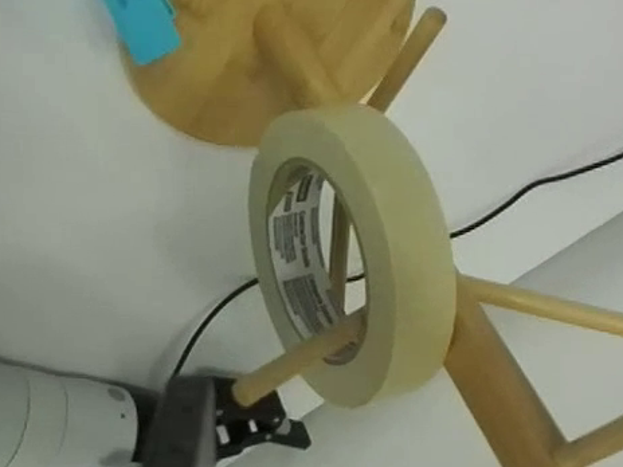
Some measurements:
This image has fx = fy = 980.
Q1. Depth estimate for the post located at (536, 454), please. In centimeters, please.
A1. That's 32.0 centimeters.

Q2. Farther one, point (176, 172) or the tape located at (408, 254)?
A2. Point (176, 172) sits farther back.

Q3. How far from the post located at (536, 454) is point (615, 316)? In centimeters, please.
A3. Somewhere around 9.4 centimeters.

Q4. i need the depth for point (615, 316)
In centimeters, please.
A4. Its depth is about 39.1 centimeters.

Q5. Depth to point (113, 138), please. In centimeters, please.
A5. Point (113, 138) sits about 55.5 centimeters away.

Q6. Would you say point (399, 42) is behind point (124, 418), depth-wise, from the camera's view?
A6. No

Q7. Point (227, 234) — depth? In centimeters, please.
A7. That's 63.3 centimeters.

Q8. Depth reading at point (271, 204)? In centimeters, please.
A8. Close to 40.3 centimeters.

